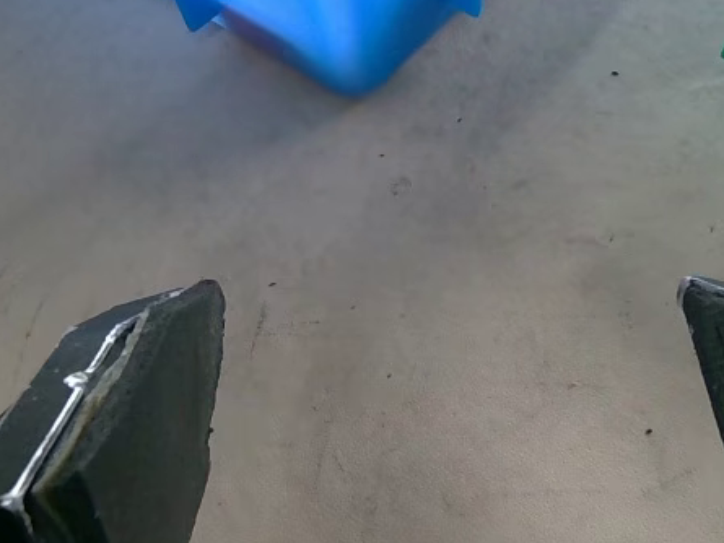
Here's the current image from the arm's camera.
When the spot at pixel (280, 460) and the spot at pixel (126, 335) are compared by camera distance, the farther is the spot at pixel (280, 460).
